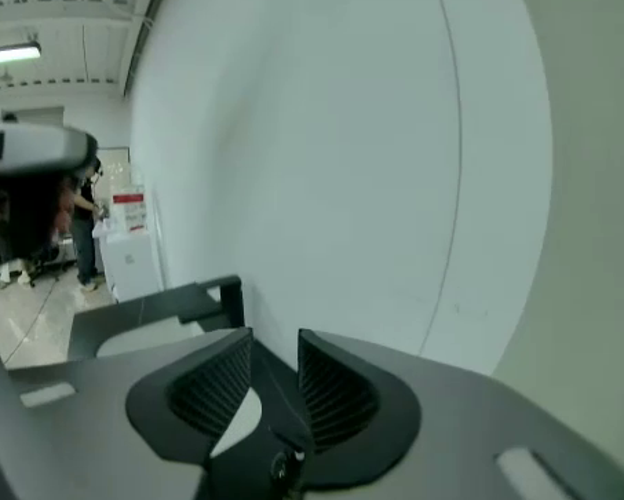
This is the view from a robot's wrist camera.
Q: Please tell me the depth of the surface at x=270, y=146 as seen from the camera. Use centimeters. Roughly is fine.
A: 37 centimeters
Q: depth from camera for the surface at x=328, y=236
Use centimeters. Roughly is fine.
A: 34 centimeters
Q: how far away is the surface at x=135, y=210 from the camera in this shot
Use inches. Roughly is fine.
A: 42 inches
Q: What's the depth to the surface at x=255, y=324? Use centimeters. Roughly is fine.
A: 56 centimeters
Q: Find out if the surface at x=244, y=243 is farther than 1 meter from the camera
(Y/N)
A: N
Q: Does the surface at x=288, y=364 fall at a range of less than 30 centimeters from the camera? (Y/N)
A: N
